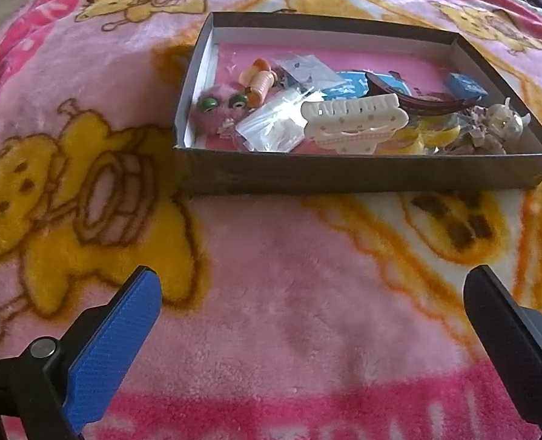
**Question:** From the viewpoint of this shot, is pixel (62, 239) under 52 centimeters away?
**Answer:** Yes

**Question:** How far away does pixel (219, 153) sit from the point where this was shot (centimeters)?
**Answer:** Roughly 22 centimeters

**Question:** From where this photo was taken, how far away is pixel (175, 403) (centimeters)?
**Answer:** Roughly 17 centimeters

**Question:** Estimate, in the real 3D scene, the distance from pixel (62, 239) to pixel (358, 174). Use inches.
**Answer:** Roughly 8 inches

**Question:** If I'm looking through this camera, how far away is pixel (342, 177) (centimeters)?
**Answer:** Roughly 24 centimeters

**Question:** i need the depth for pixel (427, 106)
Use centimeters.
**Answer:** Roughly 28 centimeters

